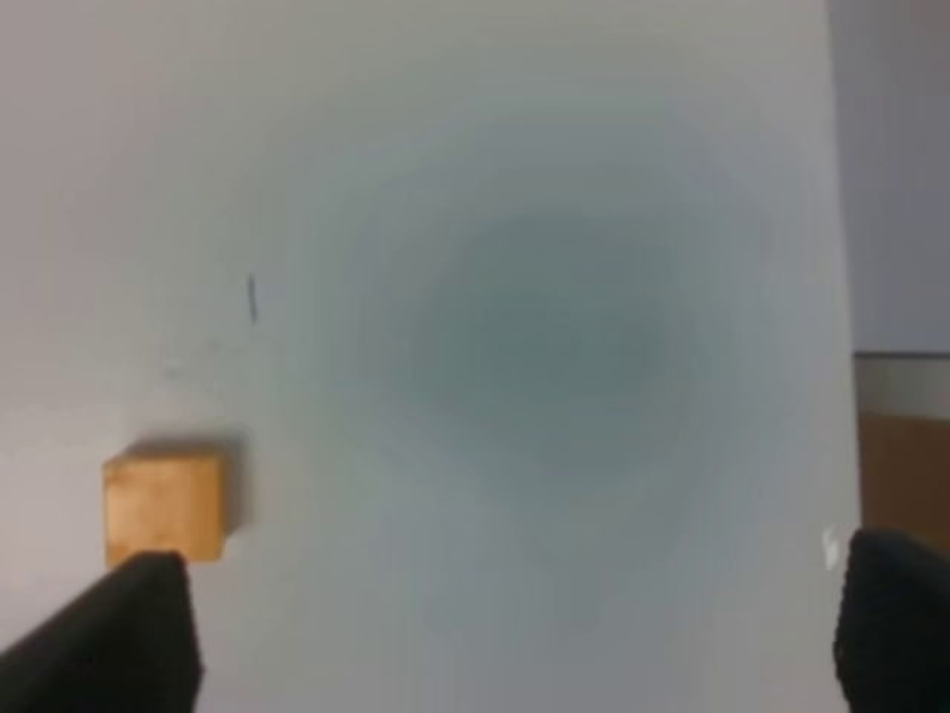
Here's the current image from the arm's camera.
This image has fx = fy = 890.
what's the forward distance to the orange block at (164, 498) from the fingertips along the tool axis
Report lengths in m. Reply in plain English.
Along where the gripper points, the separation between its tips and the orange block at (164, 498) is 0.211 m.
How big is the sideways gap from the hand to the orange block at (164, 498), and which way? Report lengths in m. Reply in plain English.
To be in line with the orange block at (164, 498), the fingertips should slide 0.126 m to the left.
